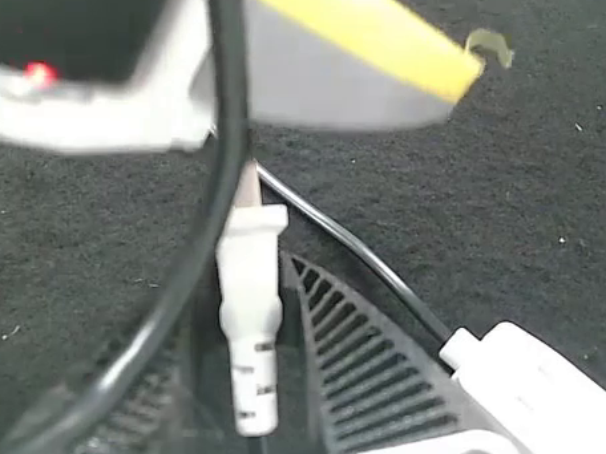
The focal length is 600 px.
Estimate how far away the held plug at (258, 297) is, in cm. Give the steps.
True size ≈ 1.1 cm
Endpoints: (221, 295), (279, 299)
Size in pixels = √((279 - 221)² + (299 - 295)²) = 58 px
Depth = focal length × true size / size in pixels = 600 × 1.1 / 58 = 11.4 cm
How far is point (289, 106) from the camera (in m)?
0.08
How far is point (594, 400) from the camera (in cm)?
16.9
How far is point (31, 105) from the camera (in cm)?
7.1
